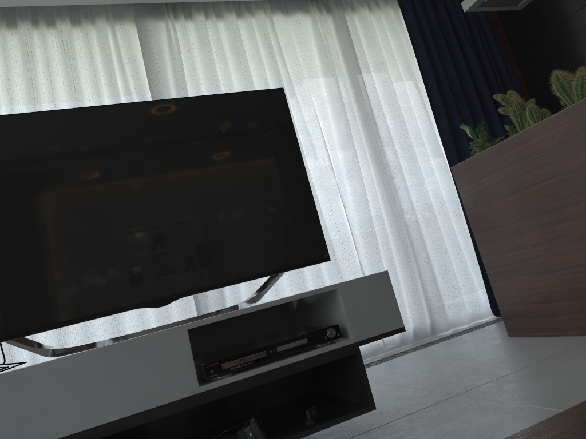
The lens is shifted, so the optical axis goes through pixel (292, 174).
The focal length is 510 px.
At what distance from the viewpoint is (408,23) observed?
13.4 feet

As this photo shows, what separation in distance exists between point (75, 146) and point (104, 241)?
0.34m

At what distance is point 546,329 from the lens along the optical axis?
2.46 meters

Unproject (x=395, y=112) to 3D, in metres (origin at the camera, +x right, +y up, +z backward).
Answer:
(0.77, 0.47, -3.79)

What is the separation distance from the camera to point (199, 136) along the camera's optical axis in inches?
72.1

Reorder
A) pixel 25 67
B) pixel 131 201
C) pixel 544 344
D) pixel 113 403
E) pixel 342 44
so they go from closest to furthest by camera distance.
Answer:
pixel 113 403 < pixel 131 201 < pixel 544 344 < pixel 25 67 < pixel 342 44

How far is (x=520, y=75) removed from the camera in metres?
4.23

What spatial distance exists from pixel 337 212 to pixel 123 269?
1981mm

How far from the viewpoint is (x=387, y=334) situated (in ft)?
5.30

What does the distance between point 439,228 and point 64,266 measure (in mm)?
2678

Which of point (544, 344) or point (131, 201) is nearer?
point (131, 201)

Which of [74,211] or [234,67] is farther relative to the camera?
[234,67]

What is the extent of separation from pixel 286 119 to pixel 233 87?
5.18 ft

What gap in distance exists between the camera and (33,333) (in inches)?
58.1

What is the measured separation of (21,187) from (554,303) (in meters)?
2.31

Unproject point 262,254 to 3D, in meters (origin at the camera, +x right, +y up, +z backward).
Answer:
(-0.11, -0.28, -1.78)

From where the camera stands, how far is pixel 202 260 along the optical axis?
1.70 metres

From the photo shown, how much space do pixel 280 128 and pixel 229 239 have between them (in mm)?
480

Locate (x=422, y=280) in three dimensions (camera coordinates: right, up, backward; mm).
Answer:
(889, -731, -3483)

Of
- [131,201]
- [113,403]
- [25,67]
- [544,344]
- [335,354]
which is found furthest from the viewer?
[25,67]

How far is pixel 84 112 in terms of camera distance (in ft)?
5.65

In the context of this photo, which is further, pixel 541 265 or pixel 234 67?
pixel 234 67

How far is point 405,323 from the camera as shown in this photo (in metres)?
3.31
